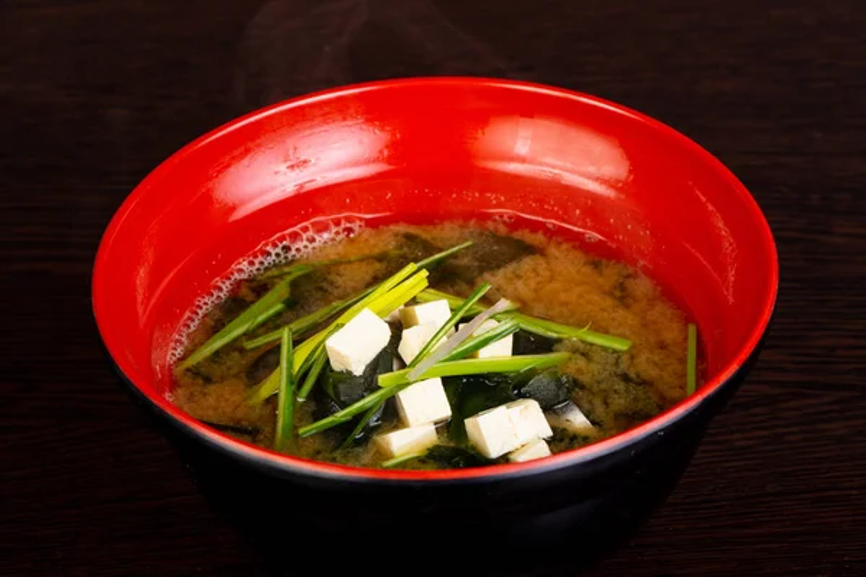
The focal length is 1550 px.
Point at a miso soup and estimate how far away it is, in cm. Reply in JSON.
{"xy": [438, 352], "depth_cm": 31.1}
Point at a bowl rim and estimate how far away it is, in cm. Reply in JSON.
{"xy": [443, 475], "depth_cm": 25.5}
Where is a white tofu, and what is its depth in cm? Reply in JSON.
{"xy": [358, 342], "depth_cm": 30.6}
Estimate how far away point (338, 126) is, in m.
0.368
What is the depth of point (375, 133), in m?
0.372
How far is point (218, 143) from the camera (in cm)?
35.1
